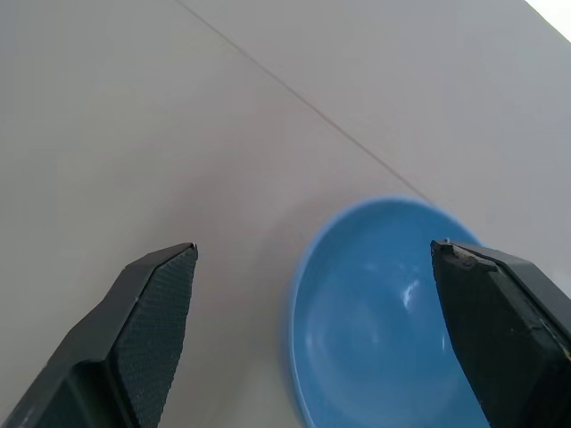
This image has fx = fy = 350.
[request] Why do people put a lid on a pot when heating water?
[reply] A lid keeps the heat in, so the water boils sooner.
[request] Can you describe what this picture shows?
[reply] A blue bowl sits on a pale surface, with the two dark jaws of a gripper reaching in from the bottom left and right.
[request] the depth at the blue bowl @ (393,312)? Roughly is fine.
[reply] 22 centimeters
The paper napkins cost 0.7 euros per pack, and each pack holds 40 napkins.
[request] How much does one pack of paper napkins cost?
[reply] One pack of paper napkins costs 0.7 euros.
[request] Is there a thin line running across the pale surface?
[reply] Yes, a thin line runs diagonally across it.
